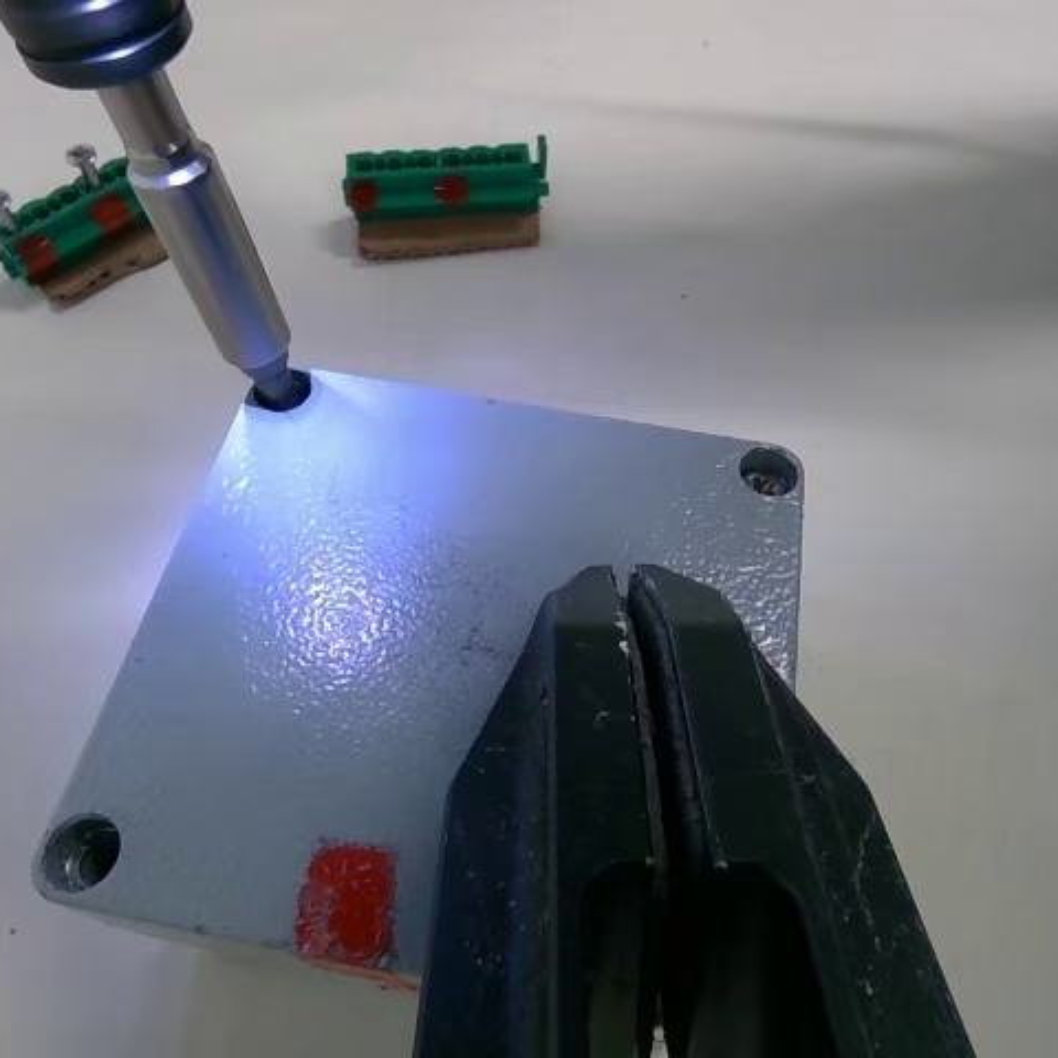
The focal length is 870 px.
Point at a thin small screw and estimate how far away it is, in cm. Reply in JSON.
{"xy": [82, 155], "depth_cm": 20.4}
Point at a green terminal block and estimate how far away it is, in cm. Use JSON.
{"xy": [455, 199], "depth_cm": 20.2}
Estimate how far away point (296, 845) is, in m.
0.09
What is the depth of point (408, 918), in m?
0.09
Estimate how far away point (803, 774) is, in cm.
6.6
